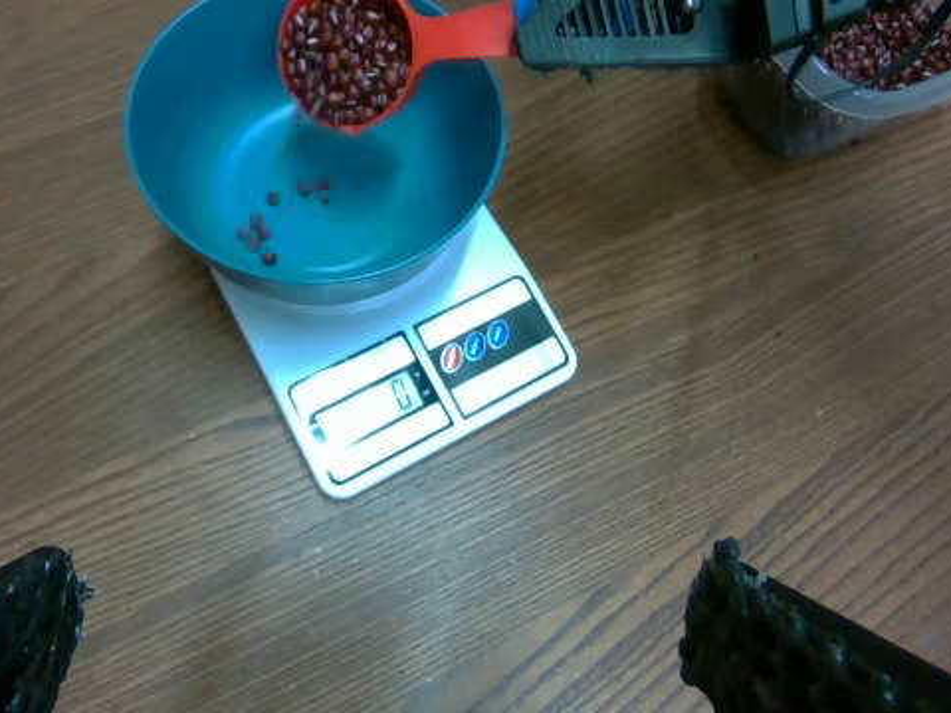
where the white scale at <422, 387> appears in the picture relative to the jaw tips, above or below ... Above
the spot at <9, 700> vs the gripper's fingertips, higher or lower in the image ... Lower
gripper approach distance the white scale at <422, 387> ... 22 centimetres
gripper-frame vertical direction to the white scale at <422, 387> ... Down
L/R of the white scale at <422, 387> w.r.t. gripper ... Right
